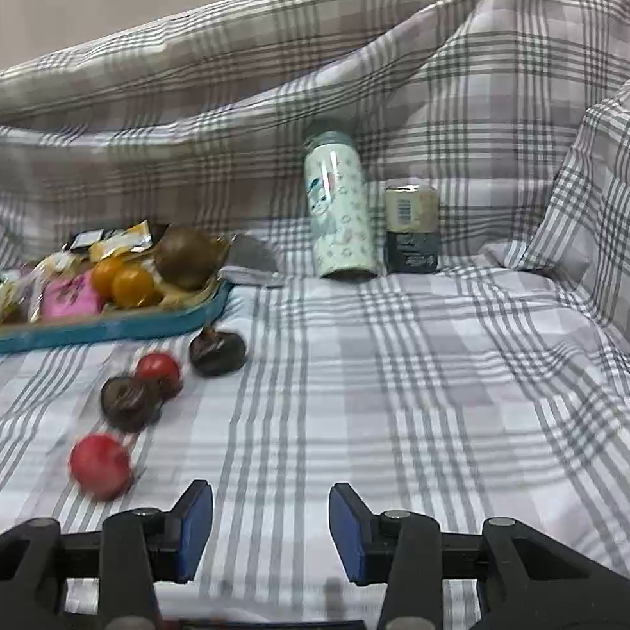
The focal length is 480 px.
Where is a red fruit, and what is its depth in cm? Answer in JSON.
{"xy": [99, 462], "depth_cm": 25.4}
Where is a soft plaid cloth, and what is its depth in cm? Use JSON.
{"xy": [575, 378], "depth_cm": 28.2}
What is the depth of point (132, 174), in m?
0.549
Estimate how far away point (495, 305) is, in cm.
38.9
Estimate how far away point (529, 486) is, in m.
0.234
